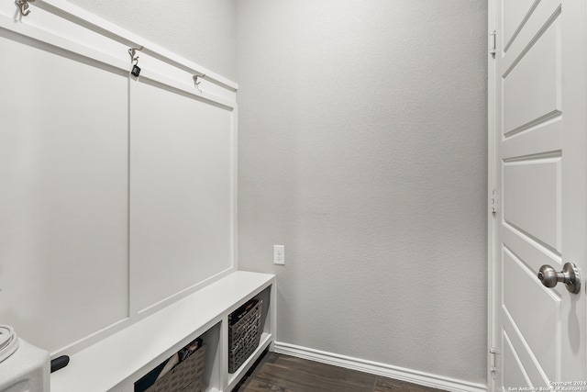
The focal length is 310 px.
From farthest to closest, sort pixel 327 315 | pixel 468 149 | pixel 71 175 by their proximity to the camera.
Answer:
pixel 327 315, pixel 468 149, pixel 71 175

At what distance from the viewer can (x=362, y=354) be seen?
1857 mm

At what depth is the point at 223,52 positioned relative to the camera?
6.52 feet

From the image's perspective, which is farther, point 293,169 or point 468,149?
point 293,169

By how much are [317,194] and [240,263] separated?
0.73 metres

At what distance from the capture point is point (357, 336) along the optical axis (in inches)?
73.5

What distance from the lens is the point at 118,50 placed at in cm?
131

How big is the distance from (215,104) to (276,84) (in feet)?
1.33

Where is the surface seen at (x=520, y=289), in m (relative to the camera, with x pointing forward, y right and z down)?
(1.14, 0.82, 0.34)

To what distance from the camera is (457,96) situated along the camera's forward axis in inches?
64.7

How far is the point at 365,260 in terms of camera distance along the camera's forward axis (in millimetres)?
1839

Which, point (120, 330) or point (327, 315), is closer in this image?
point (120, 330)

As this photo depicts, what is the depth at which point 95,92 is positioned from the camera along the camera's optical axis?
121 centimetres

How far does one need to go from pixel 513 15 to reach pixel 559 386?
127cm

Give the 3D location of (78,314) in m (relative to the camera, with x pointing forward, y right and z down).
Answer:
(1.17, -0.80, 0.44)

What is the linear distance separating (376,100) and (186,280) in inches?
57.1

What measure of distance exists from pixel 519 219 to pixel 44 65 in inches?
68.9

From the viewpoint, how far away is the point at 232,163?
2.07 metres

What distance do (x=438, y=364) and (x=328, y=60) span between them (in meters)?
1.84

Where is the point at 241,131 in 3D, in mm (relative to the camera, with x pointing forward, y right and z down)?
(2100, -347, -430)

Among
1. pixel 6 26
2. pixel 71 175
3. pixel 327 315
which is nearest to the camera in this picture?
pixel 6 26

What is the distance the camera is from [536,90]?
967 millimetres

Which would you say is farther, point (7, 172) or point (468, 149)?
point (468, 149)
